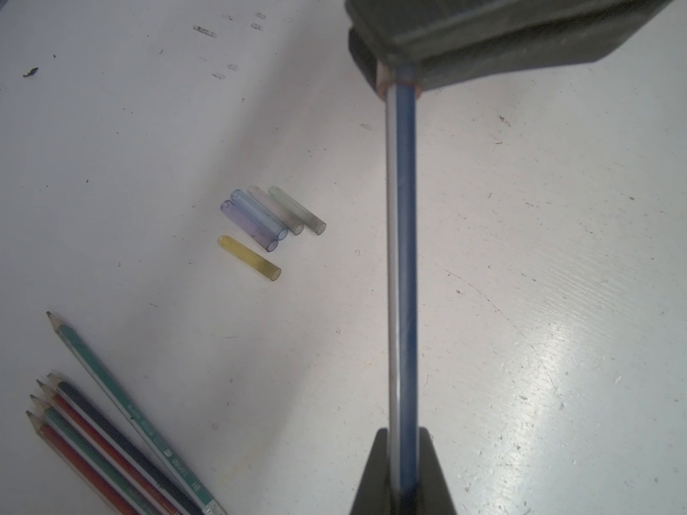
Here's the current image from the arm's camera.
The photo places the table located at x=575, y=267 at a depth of 7 inches.
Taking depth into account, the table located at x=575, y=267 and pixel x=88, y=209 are 14 inches apart.
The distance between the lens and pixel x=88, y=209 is 10 inches.
